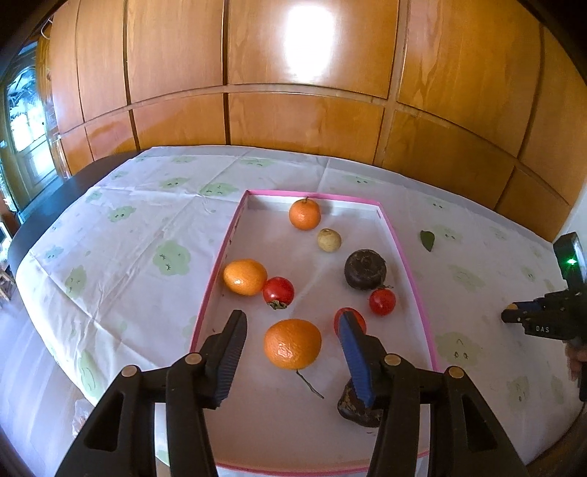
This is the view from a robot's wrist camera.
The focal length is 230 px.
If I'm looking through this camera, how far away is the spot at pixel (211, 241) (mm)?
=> 268 millimeters
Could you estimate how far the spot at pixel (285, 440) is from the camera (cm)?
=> 12.4 centimeters
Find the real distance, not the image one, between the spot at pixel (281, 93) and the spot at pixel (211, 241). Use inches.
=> 15.3 inches
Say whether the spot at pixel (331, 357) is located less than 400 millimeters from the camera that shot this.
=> yes
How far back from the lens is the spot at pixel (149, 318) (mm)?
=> 188 millimeters
